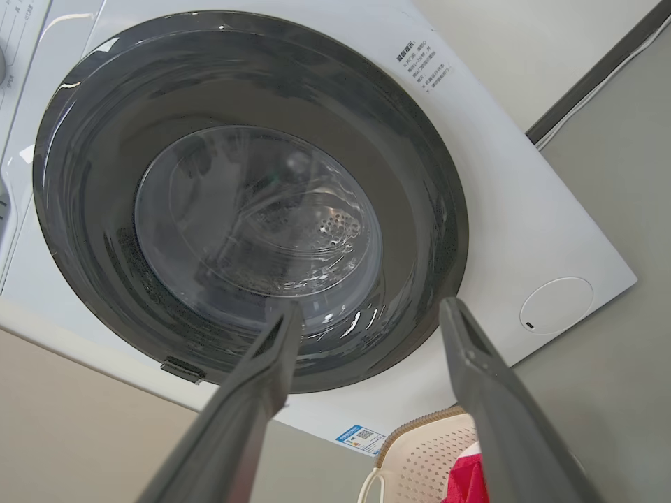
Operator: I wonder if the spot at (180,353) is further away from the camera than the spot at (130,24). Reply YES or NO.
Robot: YES
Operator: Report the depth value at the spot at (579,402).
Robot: Roughly 44.0 cm from the viewpoint.
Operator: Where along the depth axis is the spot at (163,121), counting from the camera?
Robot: The camera is 34.7 cm from the spot at (163,121).
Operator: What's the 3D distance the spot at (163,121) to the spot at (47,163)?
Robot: roughly 12.8 cm
